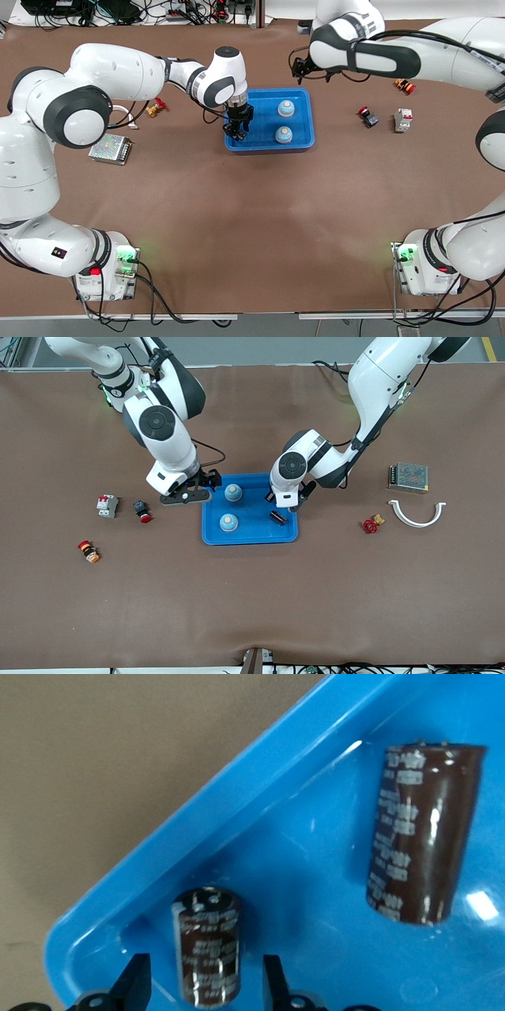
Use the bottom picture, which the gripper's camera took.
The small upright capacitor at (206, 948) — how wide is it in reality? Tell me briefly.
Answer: Best guess: 2.6cm.
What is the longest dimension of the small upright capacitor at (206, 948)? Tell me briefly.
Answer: About 5.1cm, I think.
